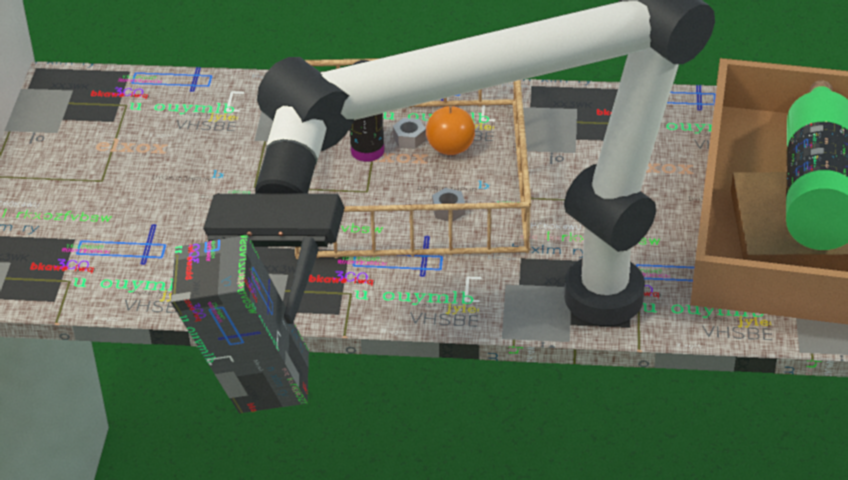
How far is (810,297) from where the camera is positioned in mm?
2158

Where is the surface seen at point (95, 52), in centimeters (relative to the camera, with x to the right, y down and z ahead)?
(-70.7, -40.4, 392.6)

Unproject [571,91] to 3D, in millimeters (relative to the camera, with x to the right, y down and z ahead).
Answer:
(203, -205, 2516)

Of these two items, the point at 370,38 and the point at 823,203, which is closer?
the point at 823,203

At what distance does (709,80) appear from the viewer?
381.6 cm

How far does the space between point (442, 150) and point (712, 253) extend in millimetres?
382

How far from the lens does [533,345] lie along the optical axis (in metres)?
2.160

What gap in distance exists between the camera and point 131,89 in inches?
99.87

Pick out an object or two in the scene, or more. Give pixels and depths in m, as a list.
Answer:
- nut (448, 198): 2.340 m
- bottle (818, 168): 2.177 m

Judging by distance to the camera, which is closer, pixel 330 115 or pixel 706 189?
pixel 330 115

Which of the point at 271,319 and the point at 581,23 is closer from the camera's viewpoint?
the point at 271,319

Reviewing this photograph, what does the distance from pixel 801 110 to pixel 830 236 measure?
0.209 metres

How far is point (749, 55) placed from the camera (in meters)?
3.877

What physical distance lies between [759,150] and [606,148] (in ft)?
1.397

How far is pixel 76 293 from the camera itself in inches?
88.10

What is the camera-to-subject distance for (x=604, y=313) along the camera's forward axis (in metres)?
2.163

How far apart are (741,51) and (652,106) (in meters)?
1.942

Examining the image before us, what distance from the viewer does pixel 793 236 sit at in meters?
2.184
